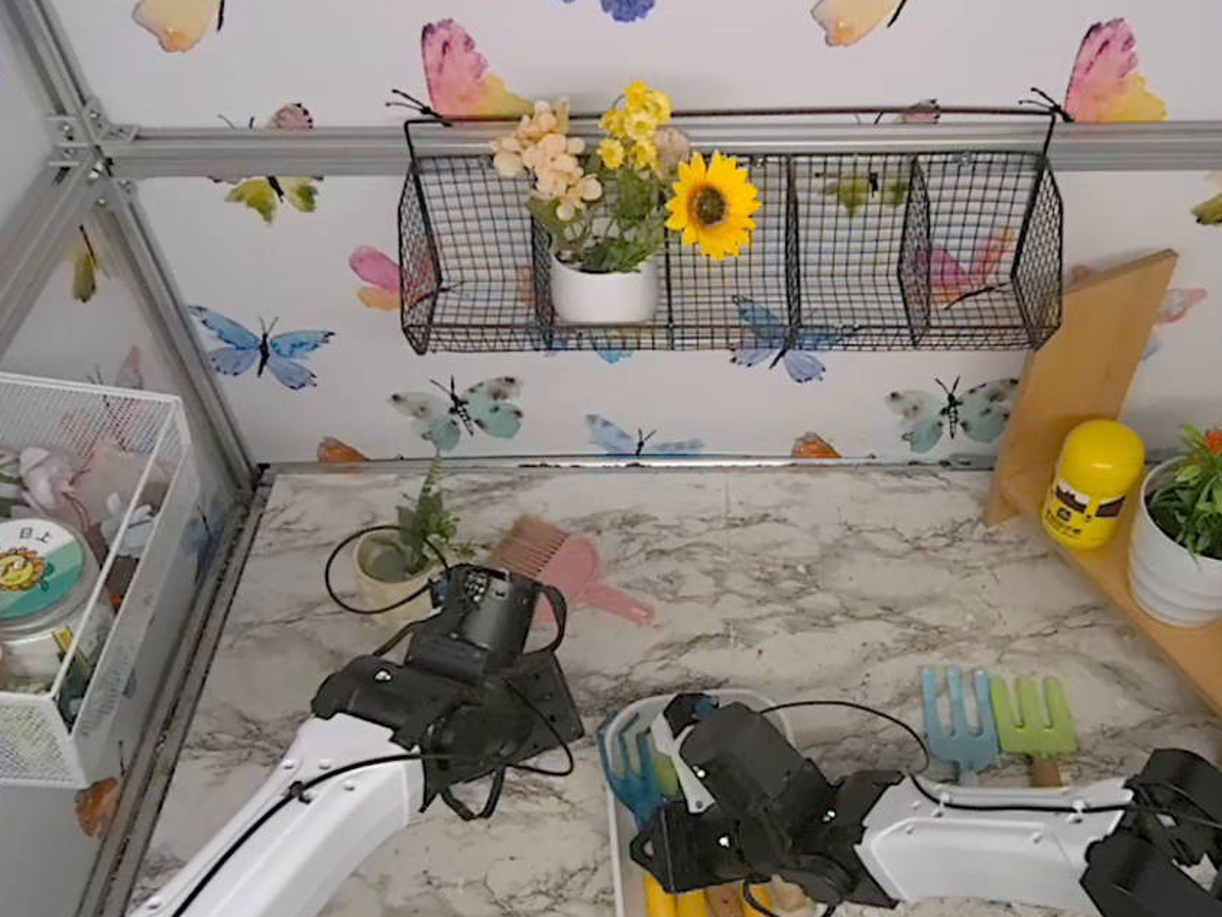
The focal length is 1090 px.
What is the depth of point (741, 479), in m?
1.236
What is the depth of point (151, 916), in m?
0.460
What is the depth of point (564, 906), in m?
0.918
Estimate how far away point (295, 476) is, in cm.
124.5
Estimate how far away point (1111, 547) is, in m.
1.058
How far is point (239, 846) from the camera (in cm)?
49.3
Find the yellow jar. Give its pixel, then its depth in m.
(1101, 459), 0.995 m
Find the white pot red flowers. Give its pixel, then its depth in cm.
(1215, 514), 88.5 cm
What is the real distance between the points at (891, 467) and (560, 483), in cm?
38.3
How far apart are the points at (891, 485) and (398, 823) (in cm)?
79.0
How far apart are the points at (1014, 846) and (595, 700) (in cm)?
54.6
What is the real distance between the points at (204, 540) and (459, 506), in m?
0.291
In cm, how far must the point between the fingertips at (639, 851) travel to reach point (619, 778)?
6.2
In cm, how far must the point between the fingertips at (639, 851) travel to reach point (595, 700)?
18.6
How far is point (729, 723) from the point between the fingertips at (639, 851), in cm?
21.7
